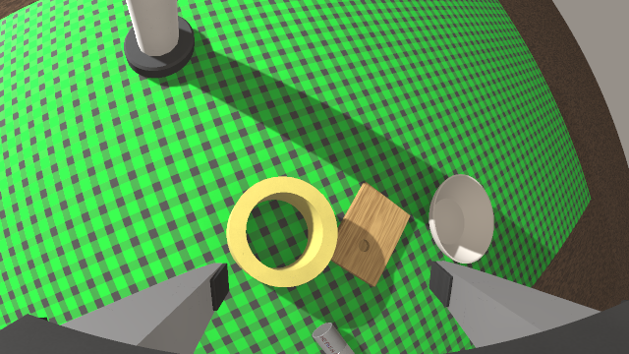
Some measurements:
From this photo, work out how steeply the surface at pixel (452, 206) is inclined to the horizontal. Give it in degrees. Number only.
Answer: 1
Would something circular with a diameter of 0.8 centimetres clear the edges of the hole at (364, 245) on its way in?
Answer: yes
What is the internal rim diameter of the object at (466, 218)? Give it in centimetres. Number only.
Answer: 11.6
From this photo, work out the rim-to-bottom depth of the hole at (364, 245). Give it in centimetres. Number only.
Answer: 0.6
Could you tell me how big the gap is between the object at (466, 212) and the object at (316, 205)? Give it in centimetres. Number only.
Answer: 13.2
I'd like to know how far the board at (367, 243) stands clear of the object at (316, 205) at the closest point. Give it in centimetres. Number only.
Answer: 0.6
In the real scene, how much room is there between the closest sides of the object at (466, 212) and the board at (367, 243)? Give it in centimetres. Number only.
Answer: 2.4
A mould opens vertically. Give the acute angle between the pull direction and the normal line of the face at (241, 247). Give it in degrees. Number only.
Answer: 0
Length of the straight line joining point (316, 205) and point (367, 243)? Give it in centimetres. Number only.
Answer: 9.8
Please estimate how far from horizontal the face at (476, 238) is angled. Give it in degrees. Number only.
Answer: 53
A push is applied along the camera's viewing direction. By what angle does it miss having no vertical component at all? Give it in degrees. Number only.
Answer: 67
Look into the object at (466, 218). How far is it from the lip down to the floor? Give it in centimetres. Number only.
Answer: 3.6
